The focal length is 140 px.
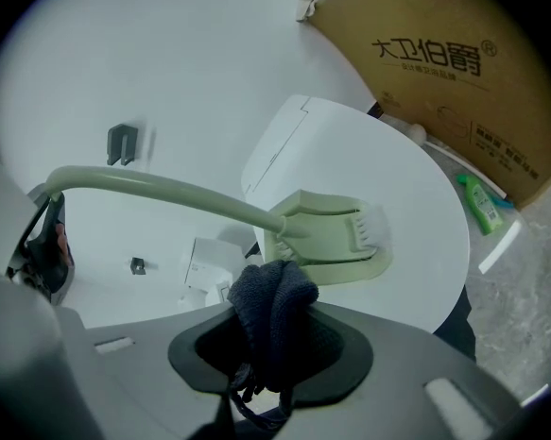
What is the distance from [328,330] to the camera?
0.060 meters

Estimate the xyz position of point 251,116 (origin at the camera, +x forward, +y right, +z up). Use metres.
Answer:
(0.556, -0.102, 0.461)

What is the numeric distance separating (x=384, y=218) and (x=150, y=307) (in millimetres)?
2503

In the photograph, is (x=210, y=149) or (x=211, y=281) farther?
(x=211, y=281)

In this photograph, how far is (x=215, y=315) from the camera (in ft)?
0.222

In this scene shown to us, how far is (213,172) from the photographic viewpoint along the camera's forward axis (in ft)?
2.292

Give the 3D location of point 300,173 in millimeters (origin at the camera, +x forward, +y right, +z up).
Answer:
(322, 57, 109)

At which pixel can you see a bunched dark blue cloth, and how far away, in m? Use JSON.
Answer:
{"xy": [268, 299], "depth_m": 0.082}

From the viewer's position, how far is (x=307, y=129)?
331 millimetres

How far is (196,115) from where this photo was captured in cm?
48.4

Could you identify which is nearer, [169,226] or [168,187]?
[168,187]

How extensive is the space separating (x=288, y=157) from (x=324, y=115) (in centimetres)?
13.9

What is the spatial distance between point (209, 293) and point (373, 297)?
2.894ft

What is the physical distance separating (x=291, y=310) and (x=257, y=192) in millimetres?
424

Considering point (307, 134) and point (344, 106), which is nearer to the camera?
point (344, 106)

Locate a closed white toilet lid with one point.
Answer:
[413, 198]

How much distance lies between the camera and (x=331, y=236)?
0.457 feet

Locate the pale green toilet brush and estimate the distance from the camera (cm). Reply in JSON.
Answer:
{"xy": [334, 232], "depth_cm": 14.1}

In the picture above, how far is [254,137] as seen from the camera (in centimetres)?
62.9

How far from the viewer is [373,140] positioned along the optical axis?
0.629ft
